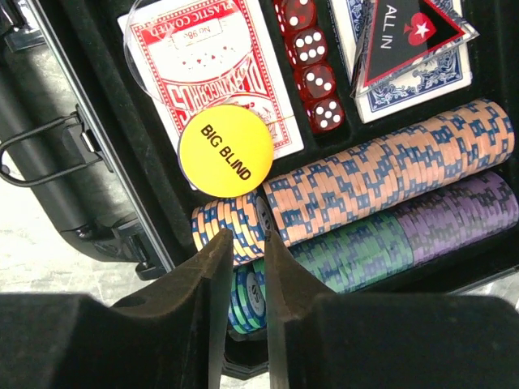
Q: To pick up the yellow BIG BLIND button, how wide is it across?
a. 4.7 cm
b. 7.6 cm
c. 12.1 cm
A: a
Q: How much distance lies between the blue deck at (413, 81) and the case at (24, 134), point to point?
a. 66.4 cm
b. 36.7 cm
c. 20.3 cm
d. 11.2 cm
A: c
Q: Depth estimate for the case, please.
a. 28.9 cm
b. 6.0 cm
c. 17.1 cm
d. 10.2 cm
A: c
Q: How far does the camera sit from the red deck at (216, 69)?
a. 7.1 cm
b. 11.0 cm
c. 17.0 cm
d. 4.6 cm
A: c
